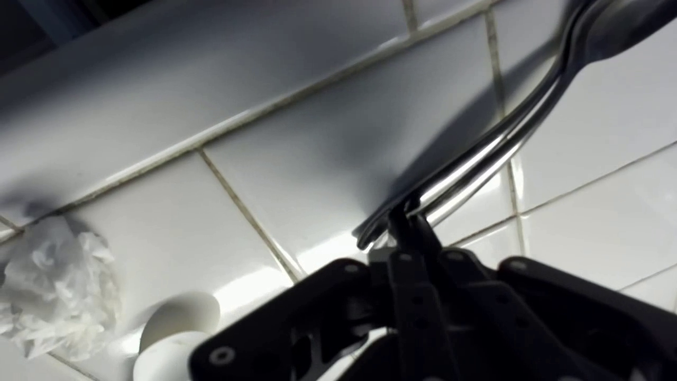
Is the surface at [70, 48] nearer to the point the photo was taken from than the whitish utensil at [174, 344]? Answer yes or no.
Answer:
yes
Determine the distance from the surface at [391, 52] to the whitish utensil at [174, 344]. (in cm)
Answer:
roughly 15.8 cm
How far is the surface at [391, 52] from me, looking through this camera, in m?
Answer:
roughly 0.134 m
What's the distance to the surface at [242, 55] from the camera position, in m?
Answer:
roughly 0.122 m
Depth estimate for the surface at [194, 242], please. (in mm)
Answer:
roughly 160 mm
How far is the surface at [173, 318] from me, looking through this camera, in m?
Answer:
roughly 0.180 m
